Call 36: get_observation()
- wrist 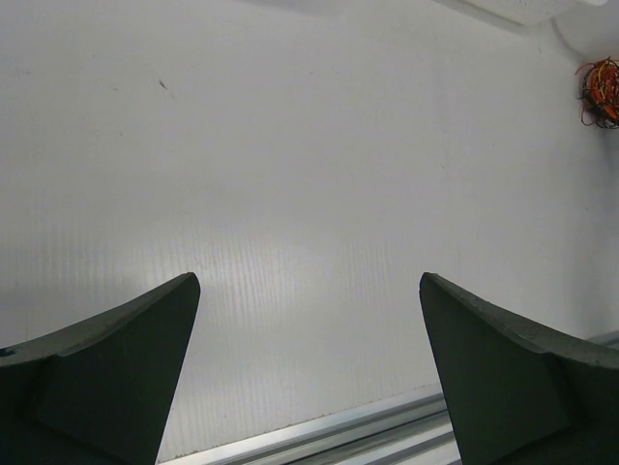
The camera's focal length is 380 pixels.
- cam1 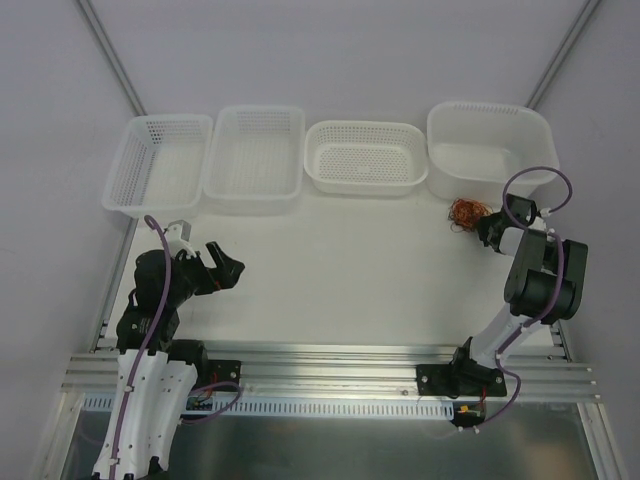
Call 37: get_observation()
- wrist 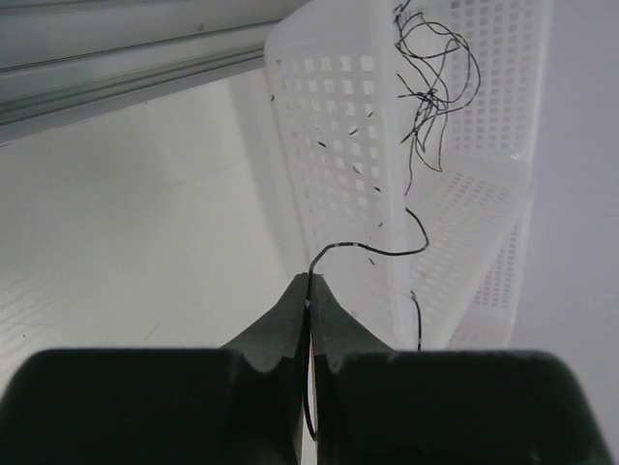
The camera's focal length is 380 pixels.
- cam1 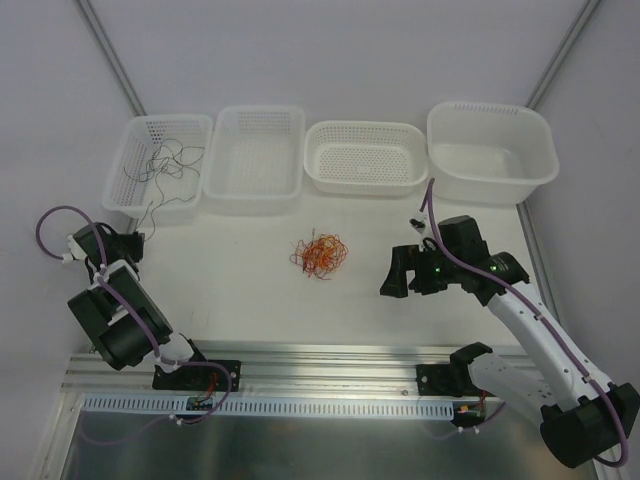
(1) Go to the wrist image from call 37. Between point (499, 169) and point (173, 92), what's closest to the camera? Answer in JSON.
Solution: {"answer": "point (173, 92)"}
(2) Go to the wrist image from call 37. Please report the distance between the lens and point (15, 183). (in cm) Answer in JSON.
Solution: {"answer_cm": 15.3}
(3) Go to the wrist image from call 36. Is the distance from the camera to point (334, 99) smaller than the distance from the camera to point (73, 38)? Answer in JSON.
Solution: {"answer": false}
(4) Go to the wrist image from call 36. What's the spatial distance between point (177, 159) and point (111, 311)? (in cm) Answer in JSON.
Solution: {"answer_cm": 20.2}
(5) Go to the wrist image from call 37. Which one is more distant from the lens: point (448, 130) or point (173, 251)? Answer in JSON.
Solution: {"answer": "point (448, 130)"}
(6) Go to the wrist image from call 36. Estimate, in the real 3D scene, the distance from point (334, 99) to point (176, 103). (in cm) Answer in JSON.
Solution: {"answer_cm": 14.3}
